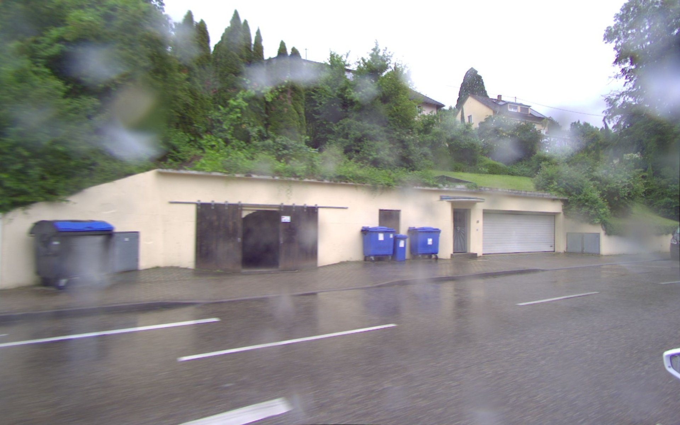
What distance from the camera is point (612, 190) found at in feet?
71.3

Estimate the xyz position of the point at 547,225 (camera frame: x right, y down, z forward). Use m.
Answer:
(11.83, 0.55, 20.16)

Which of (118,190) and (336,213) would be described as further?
(336,213)

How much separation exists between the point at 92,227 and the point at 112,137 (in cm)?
418

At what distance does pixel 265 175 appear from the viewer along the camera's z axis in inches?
495

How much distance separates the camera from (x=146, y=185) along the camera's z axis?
1086cm

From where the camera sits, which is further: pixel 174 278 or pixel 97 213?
pixel 174 278

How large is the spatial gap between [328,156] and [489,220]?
8.90 meters

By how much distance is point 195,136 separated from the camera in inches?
549

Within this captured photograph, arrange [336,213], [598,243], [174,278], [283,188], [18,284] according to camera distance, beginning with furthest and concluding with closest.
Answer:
1. [598,243]
2. [336,213]
3. [283,188]
4. [174,278]
5. [18,284]

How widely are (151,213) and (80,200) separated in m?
2.21

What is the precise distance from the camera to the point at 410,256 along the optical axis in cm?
1510

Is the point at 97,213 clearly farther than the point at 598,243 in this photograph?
No

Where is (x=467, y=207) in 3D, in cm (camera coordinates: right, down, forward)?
(589, -37, 1648)

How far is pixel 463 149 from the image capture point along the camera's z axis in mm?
34768

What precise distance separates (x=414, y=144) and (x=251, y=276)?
39.0ft

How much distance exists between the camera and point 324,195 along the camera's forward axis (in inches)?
533

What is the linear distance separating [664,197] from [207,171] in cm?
3210

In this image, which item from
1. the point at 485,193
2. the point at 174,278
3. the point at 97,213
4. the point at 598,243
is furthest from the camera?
the point at 598,243

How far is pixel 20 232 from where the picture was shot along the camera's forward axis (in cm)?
777

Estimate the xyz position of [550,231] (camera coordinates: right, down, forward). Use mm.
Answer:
(12056, 926, 20244)

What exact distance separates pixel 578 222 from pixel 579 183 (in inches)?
87.6

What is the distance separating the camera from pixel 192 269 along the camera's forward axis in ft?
36.9
